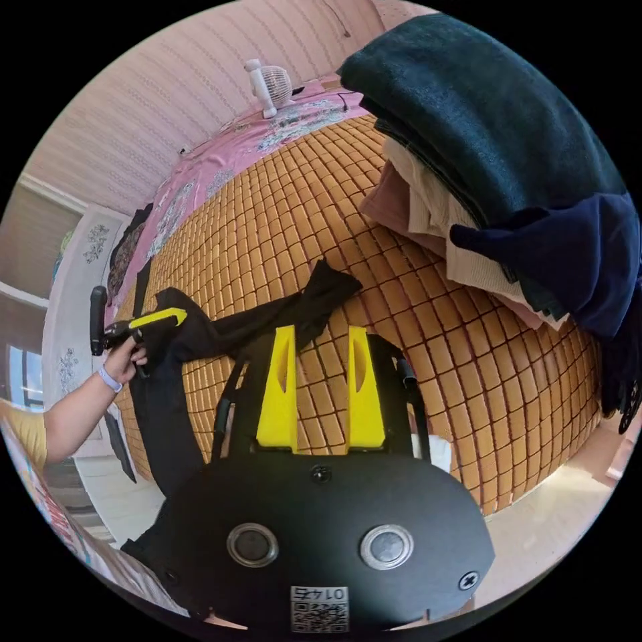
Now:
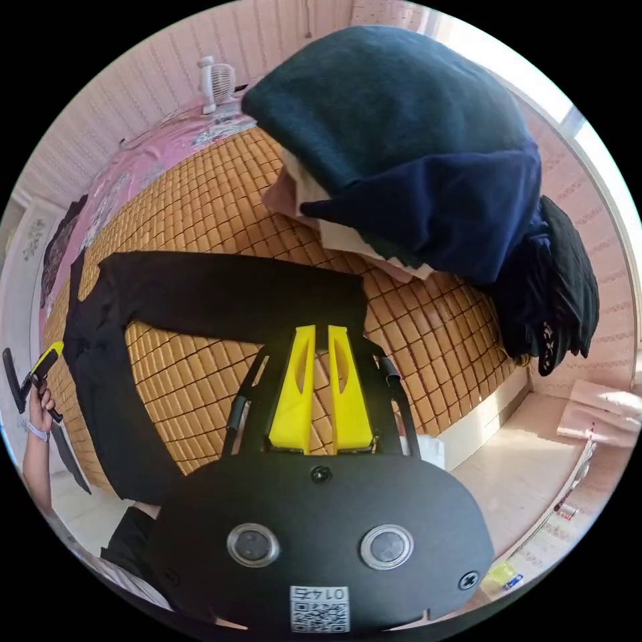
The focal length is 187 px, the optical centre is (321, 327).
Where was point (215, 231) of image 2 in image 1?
[299, 246]
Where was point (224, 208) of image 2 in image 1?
[307, 218]
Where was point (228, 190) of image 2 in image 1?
[310, 197]
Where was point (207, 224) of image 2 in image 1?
[288, 237]
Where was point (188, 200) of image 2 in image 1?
[262, 208]
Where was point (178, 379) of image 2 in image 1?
hidden
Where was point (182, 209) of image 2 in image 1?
[257, 219]
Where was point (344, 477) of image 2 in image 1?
on the gripper
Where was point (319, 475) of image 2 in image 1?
on the gripper
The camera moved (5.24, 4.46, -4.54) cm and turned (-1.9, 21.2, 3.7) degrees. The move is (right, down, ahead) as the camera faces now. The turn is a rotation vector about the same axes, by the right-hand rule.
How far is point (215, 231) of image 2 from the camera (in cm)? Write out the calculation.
Same point in image 1: (299, 246)
Lens distortion: too large to triangulate
Estimated depth ≈ 25.8 cm
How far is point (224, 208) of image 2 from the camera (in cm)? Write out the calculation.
Same point in image 1: (307, 218)
Lens distortion: too large to triangulate
Estimated depth ≈ 26.4 cm
